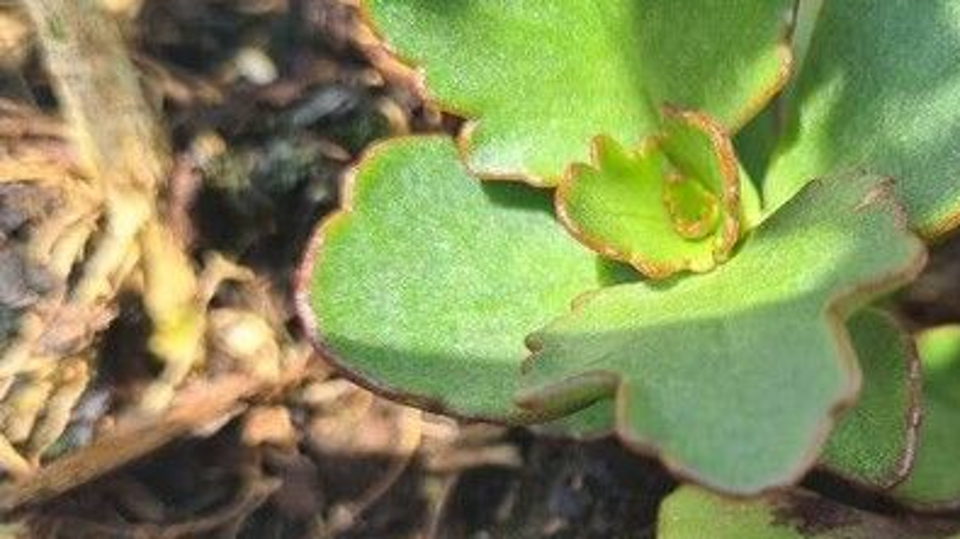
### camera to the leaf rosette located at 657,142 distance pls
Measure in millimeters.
190 millimeters

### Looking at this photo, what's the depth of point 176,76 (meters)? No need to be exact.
0.21 meters

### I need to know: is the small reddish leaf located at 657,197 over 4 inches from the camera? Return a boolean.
true

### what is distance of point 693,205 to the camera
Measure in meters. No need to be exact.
0.19 meters

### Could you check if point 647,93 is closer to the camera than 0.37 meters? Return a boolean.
true

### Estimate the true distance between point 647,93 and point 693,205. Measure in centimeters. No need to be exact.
1 centimeter

